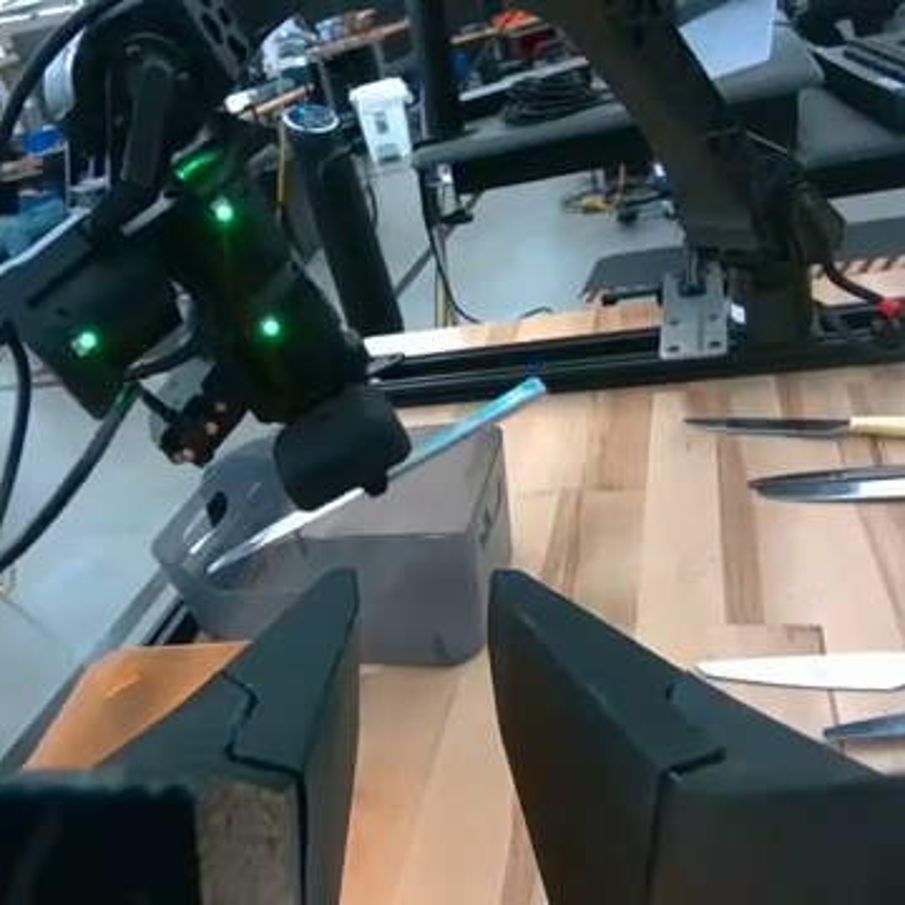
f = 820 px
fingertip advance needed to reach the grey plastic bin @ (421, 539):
28.0 centimeters
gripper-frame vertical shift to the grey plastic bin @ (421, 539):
Down by 12.4 centimeters
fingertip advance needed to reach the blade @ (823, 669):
22.6 centimeters
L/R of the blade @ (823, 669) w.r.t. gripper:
Right
